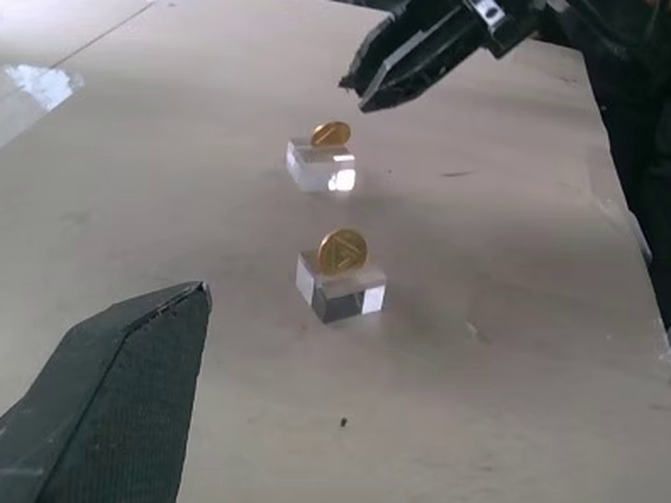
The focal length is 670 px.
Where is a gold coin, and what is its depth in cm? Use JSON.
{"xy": [343, 251], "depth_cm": 27.1}
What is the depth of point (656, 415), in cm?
25.4
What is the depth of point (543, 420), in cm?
24.3
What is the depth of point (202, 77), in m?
0.454
